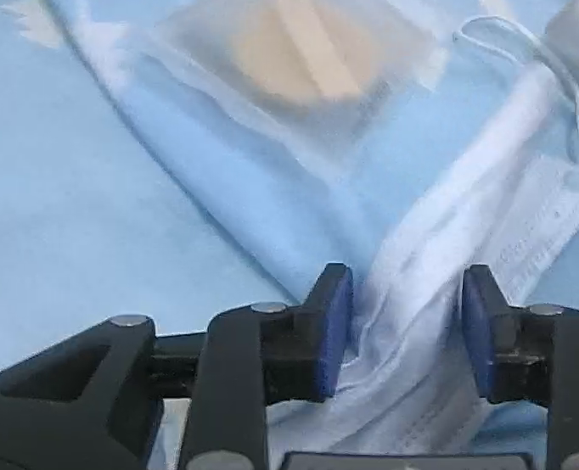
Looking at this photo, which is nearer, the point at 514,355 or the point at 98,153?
the point at 514,355

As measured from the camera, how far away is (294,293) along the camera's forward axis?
18.1cm

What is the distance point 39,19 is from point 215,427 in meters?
0.177

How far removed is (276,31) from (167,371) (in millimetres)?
134

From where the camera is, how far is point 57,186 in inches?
7.17

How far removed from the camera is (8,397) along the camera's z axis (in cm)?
7.7

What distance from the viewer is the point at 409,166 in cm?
20.7

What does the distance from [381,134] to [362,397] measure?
10.0 cm

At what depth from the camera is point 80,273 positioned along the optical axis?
174mm

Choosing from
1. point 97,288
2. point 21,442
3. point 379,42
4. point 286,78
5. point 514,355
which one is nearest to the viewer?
point 21,442

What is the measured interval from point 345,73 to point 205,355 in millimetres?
132

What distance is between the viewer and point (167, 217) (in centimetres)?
18.6

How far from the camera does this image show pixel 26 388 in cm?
8.5

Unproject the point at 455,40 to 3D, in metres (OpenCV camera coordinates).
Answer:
(0.064, -0.076, 0.234)

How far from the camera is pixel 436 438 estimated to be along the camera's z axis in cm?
14.4

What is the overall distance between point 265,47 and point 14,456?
16.1cm

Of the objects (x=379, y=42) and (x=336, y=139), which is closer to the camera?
(x=336, y=139)

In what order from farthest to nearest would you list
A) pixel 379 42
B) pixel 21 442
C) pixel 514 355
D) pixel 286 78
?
pixel 379 42, pixel 286 78, pixel 514 355, pixel 21 442

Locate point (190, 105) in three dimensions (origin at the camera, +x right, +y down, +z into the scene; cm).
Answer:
(-3.2, -4.0, 19.6)

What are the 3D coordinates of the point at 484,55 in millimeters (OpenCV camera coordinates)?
(75, -70, 233)

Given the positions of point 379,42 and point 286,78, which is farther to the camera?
point 379,42

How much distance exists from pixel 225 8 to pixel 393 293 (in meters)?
0.125

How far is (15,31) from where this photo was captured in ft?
0.647
